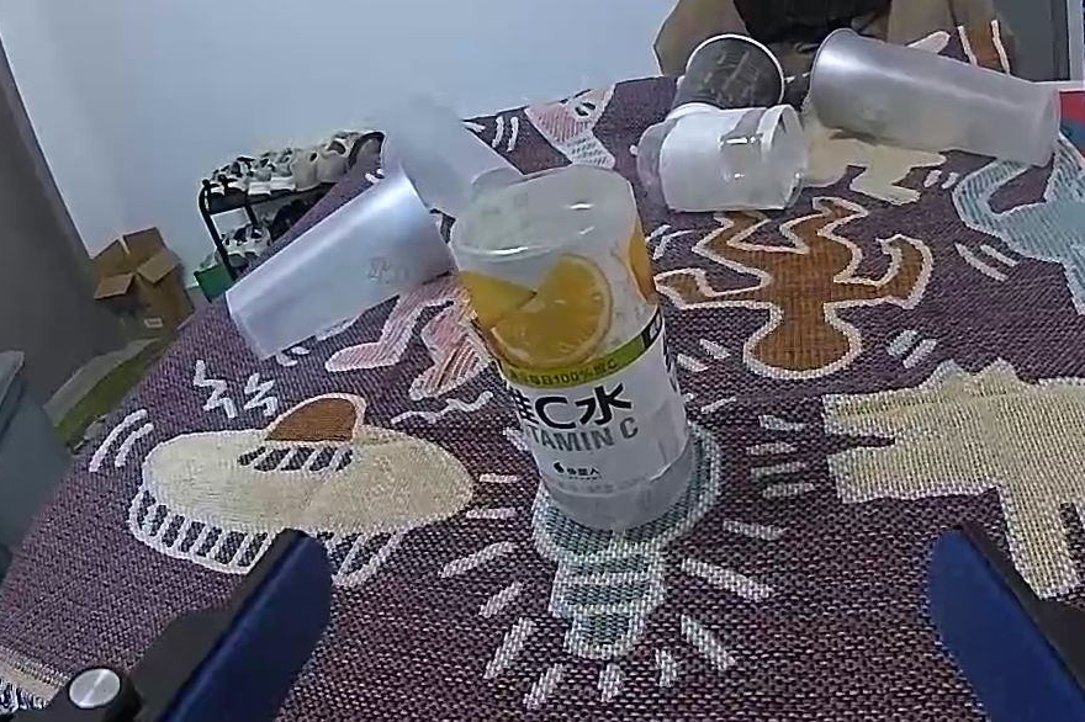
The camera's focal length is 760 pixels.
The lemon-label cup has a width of 0.057 meters.
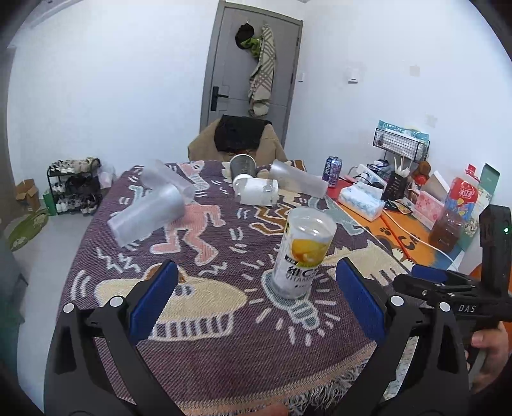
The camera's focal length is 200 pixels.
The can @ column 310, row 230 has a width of 0.058 meters.
